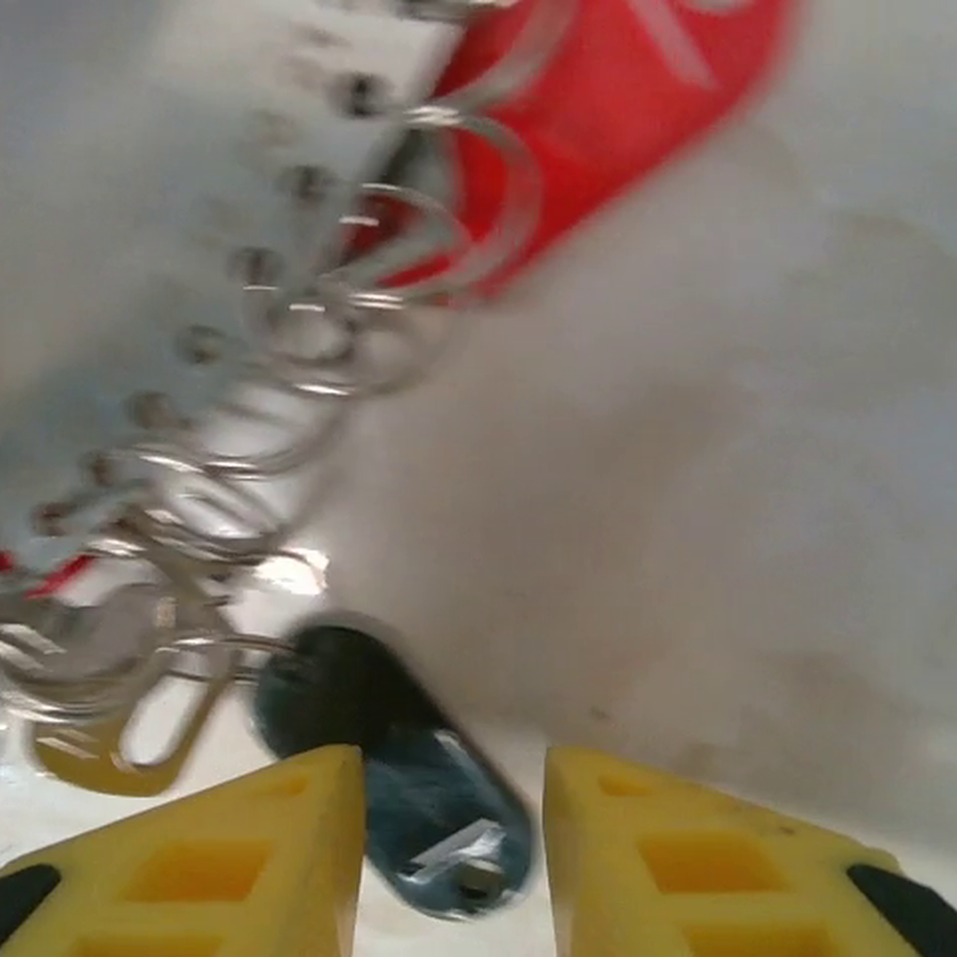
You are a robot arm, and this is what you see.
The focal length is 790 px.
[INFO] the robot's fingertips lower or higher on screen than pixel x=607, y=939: higher
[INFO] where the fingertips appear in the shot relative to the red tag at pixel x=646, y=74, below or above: below
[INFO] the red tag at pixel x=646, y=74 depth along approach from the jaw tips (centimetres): 1.4
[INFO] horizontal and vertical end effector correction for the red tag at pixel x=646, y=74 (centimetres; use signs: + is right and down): (+1.8, -7.5)
